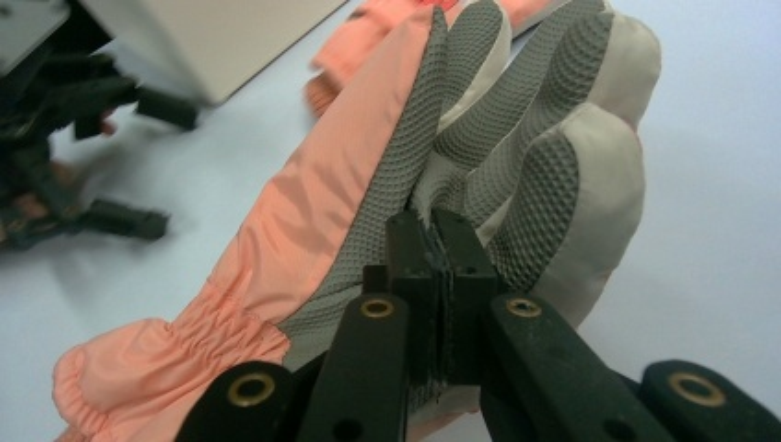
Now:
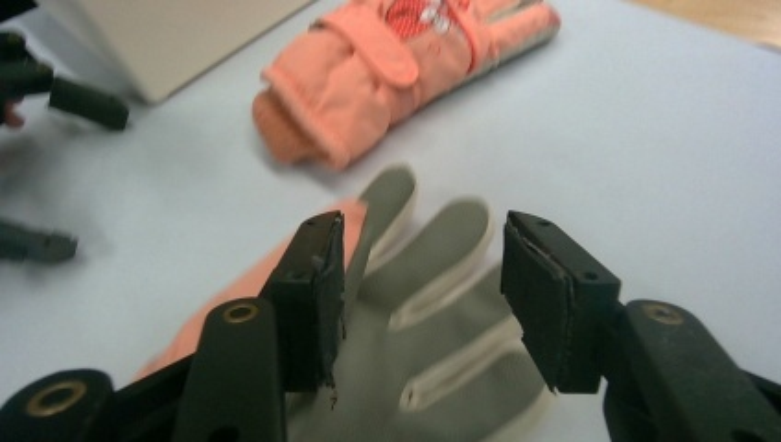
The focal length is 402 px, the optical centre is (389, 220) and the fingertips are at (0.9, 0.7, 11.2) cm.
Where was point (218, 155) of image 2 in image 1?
[277, 139]
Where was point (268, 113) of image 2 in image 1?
[320, 94]
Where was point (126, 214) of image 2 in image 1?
[205, 196]
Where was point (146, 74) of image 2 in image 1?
[210, 78]
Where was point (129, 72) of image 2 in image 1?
[197, 78]
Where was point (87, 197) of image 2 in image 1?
[171, 186]
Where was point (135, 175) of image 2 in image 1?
[209, 164]
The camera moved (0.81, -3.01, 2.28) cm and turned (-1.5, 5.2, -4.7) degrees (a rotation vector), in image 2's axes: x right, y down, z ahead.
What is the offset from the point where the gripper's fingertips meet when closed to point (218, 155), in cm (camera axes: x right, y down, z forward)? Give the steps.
Same point in image 1: (277, 139)
Lens distortion: small
With the camera's turn undone = (277, 139) rotated by (1.5, -5.2, 4.7) degrees = (244, 115)
Parallax in y = 115 - 155 = -40 px
Pixels from centre = 115 - 220 = -105 px
Depth = (focal length * move down - pixels from centre * move ahead) / parallax = (402 * (-3.01) - (-105) * 2.28) / (-40) = (-1210.02 - (-239.4)) / (-40) = -970.62 / (-40) = 24.3 cm
Right of the camera = (x - centre x) * depth / focal length = (218 - 389) * 24.3 / 402 = -10.3 cm
Down from the camera = (y - centre y) * depth / focal length = (155 - 220) * 24.3 / 402 = -3.9 cm
Offset = (right, down, depth) - fingertips = (-10.3, -3.9, 24.3) - (0.9, 0.7, 11.2) = (-11.2, -4.6, 13.1) cm
Between the fingers? no
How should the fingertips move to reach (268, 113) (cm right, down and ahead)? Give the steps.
Same point in image 1: (320, 94)
Lens distortion: small
With the camera's turn undone = (320, 94) rotated by (1.5, -5.2, 4.7) degrees = (292, 73)
Parallax in y = 73 - 113 = -40 px
Pixels from centre = 73 - 220 = -147 px
Depth = (focal length * move down - pixels from centre * move ahead) / parallax = (402 * (-3.01) - (-147) * 2.28) / (-40) = (-1210.02 - (-335.16)) / (-40) = -874.86 / (-40) = 21.9 cm
Right of the camera = (x - centre x) * depth / focal length = (268 - 389) * 21.9 / 402 = -6.6 cm
Down from the camera = (y - centre y) * depth / focal length = (113 - 220) * 21.9 / 402 = -5.8 cm
Offset = (right, down, depth) - fingertips = (-6.6, -5.8, 21.9) - (0.9, 0.7, 11.2) = (-7.5, -6.5, 10.7) cm
Between the fingers? no
